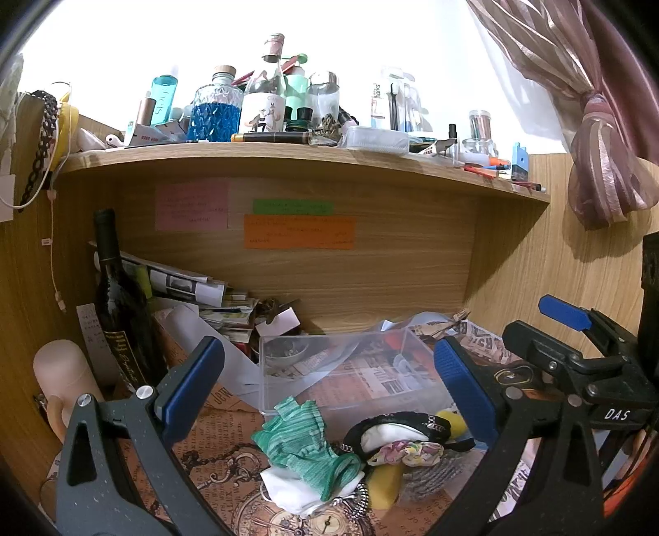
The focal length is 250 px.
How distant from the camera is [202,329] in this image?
316 mm

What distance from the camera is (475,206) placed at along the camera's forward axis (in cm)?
53.1

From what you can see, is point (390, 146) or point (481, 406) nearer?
point (481, 406)

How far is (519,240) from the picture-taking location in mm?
408

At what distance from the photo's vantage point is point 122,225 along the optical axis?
0.362m

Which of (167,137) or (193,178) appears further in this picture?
(193,178)

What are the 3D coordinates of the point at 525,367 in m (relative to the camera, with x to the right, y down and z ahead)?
(0.402, 0.207, 0.368)

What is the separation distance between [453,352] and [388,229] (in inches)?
16.77

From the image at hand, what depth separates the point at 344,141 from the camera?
22.3 centimetres

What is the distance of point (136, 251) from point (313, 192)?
0.365 metres

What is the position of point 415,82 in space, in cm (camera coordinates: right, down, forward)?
(17.8, -37.8, 39.8)

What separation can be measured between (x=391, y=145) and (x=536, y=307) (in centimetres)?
42.3

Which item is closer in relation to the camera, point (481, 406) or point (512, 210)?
point (481, 406)

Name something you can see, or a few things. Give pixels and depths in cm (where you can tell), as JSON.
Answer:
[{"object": "pale cylinder", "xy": [61, 371]}, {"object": "yellow sponge", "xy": [382, 482]}, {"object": "wooden shelf", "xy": [288, 161], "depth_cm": 24.0}, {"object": "white cloth", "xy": [288, 490]}, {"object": "dark wine bottle", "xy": [119, 313], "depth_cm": 20.4}, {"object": "green striped cloth", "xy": [304, 445], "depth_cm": 19.7}]

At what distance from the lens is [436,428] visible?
0.220 meters

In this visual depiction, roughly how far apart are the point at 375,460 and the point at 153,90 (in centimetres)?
53.7

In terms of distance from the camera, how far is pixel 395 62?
0.421m

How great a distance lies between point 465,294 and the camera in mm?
583
